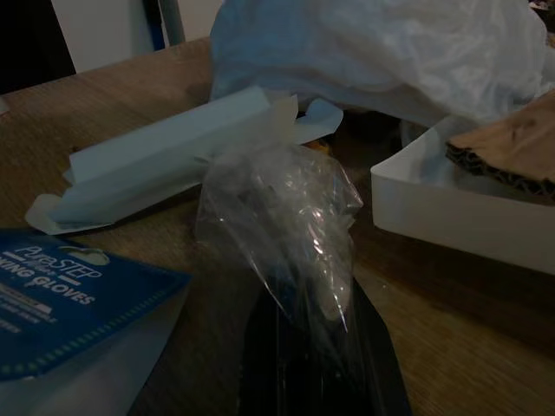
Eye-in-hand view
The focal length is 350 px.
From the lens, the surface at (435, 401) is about 8.8 cm away.
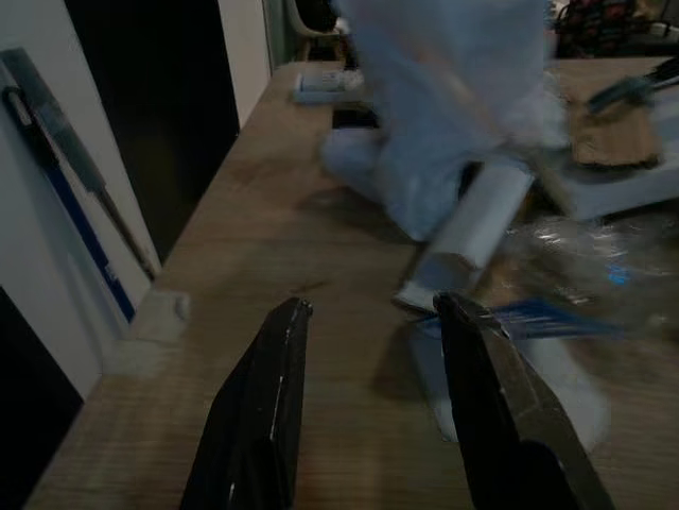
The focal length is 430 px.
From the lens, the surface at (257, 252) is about 25.2 cm away.
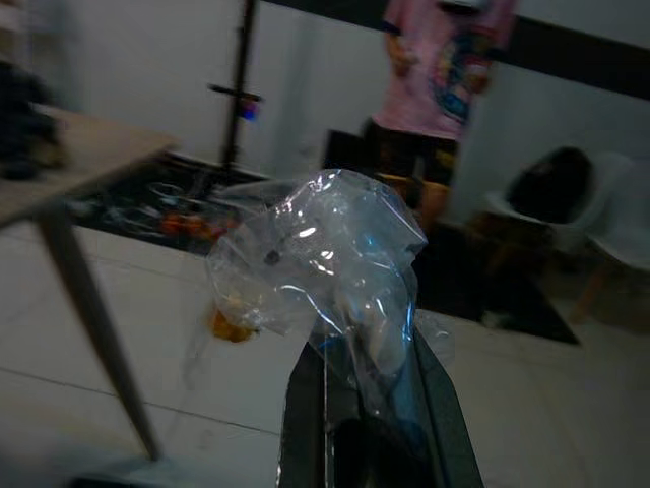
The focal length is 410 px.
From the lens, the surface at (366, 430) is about 7.0 cm away.
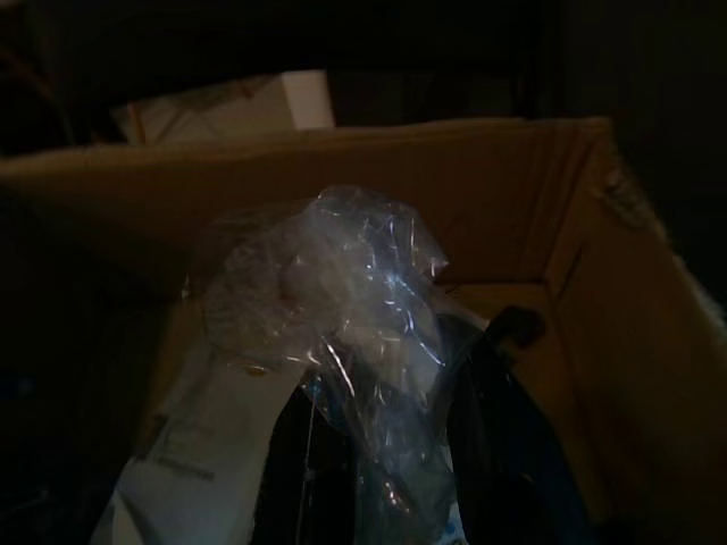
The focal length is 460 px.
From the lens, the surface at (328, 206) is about 10.3 cm away.
